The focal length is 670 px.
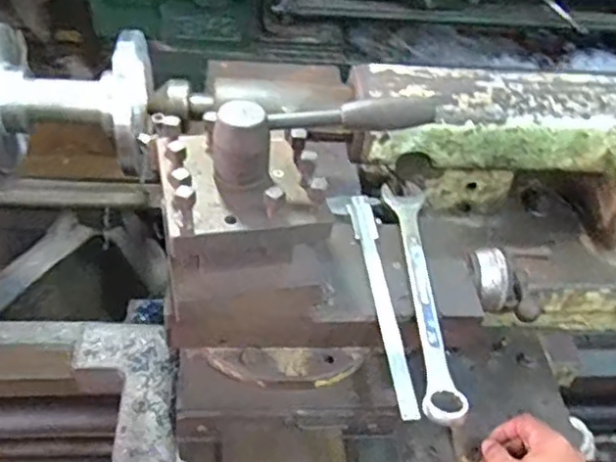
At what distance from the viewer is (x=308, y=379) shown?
0.656 metres

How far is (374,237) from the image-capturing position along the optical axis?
2.383 ft

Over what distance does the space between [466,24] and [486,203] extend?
1.617 metres

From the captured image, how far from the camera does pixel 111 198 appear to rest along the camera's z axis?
0.991 metres

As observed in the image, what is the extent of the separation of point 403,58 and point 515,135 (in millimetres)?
1729

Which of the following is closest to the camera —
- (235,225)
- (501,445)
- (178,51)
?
(235,225)

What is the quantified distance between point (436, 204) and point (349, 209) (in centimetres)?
17.0

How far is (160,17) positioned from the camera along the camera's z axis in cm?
208.5

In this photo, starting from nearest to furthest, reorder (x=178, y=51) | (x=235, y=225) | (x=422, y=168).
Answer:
(x=235, y=225), (x=422, y=168), (x=178, y=51)

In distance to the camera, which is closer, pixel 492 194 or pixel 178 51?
pixel 492 194

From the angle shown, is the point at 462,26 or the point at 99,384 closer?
the point at 99,384

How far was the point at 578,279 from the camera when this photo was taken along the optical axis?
82.0cm

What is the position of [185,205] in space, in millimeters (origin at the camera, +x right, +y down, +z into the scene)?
(-99, -21, 540)

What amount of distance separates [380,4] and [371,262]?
67.79 inches

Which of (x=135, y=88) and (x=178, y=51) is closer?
(x=135, y=88)

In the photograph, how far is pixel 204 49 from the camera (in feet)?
7.106

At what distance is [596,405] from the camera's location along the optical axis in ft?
3.042

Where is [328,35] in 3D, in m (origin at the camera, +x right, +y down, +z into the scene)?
(0.070, -0.667, 2.276)

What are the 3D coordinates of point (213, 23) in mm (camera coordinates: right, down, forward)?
(-298, -650, 2099)

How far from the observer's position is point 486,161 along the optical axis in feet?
2.626

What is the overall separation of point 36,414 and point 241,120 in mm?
517

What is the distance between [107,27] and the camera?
2.101 meters

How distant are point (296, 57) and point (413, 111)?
180.8 cm
